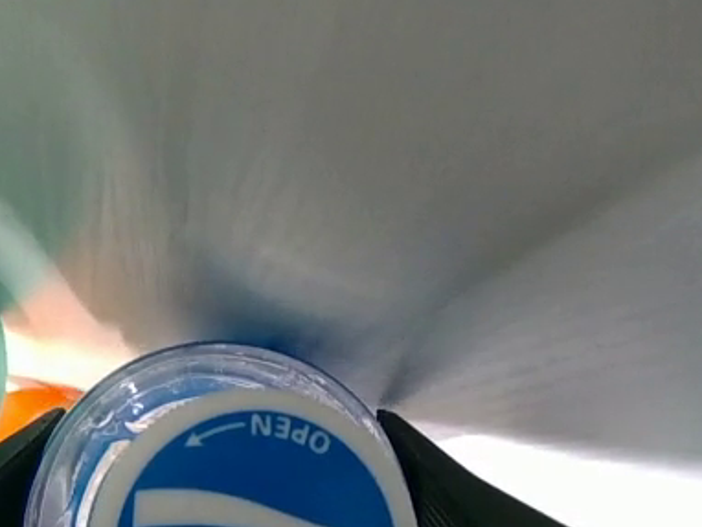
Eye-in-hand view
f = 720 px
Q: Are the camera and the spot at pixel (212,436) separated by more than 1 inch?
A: yes
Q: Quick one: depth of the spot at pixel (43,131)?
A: The camera is 6.9 centimetres from the spot at pixel (43,131).
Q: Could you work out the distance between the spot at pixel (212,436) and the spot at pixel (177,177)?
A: I'd say 2.7 centimetres.
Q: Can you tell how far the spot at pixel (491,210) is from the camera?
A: Roughly 6.6 centimetres.
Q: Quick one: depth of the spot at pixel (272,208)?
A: 7.3 centimetres.
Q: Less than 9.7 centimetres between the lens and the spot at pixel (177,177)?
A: yes
